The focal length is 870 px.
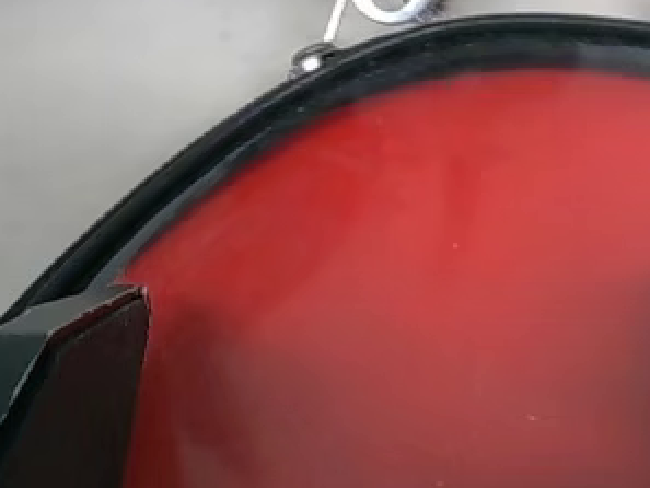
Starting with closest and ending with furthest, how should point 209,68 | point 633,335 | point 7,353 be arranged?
1. point 7,353
2. point 633,335
3. point 209,68

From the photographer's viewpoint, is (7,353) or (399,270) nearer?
(7,353)

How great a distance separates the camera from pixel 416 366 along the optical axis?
0.103m

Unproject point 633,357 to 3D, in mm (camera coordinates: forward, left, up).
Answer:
(103, -37, -14)

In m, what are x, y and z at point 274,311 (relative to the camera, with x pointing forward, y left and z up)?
(0.109, 0.006, -0.008)

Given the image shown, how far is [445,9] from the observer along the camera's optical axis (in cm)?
15.5

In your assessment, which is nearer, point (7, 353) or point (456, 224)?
point (7, 353)

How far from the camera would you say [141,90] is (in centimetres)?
15.3

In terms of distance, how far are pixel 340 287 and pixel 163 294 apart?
0.075 ft

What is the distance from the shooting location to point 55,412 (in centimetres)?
7.3

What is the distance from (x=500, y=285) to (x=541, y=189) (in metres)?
0.017

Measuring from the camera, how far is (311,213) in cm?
11.7

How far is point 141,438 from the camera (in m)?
0.101

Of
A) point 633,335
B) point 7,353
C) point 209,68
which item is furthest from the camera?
point 209,68

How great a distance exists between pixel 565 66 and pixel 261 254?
5.4 centimetres

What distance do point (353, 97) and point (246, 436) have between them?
2.03 inches

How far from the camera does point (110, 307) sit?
9.0 centimetres

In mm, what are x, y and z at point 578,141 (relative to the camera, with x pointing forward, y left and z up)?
(121, -36, 15)

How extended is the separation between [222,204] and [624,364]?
2.17 inches

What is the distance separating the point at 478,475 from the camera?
0.094 meters

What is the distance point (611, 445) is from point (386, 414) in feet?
0.083

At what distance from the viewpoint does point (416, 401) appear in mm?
100
